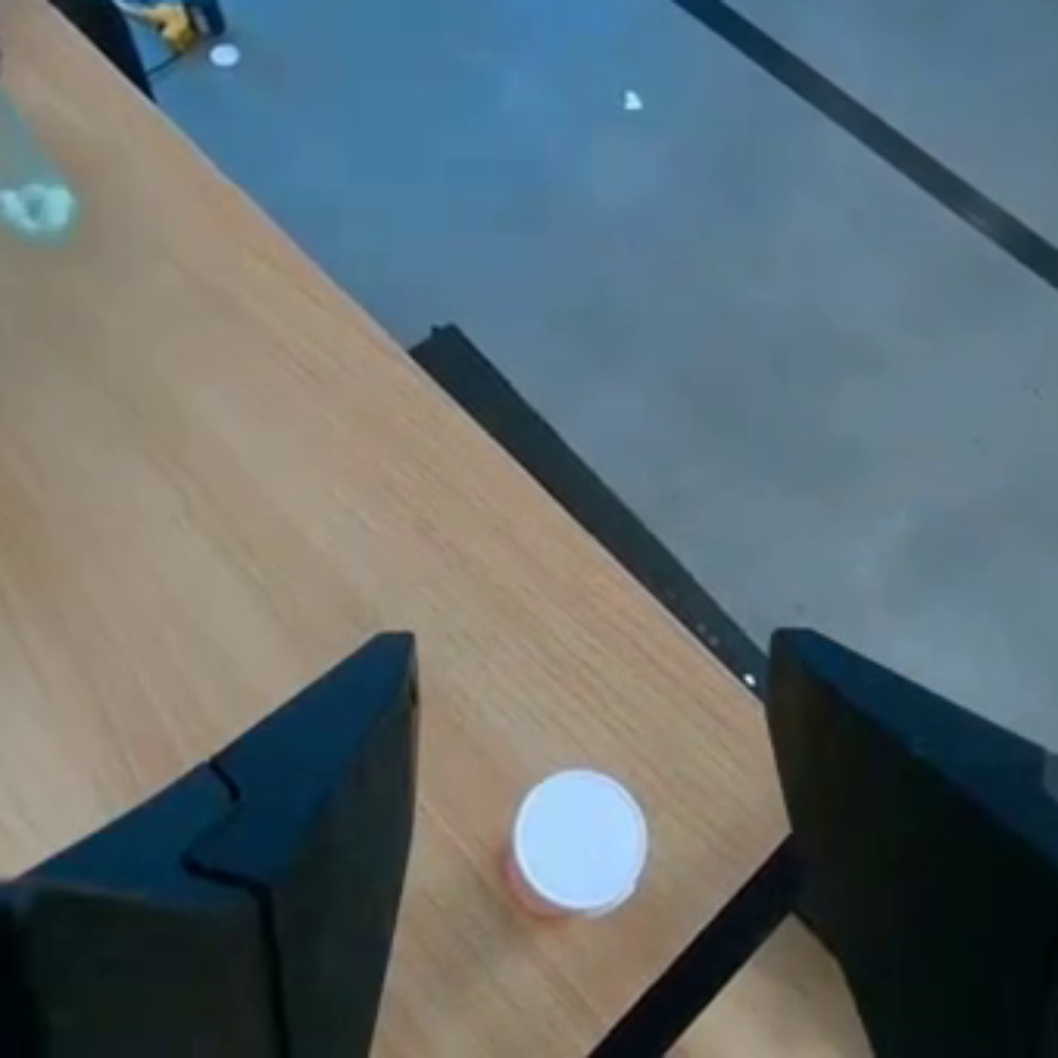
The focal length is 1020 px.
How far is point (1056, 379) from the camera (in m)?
1.541
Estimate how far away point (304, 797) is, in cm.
6.9
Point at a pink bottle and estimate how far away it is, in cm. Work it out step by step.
Pixel: (582, 841)
Edges: (577, 769), (577, 915)
Span in the image = 915 - 769 = 146 px
Actual span ≈ 2.7 cm
Distance = focal length * actual span / span in the image = 1020 * 2.7 / 146 = 18.9 cm
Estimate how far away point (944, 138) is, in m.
1.741
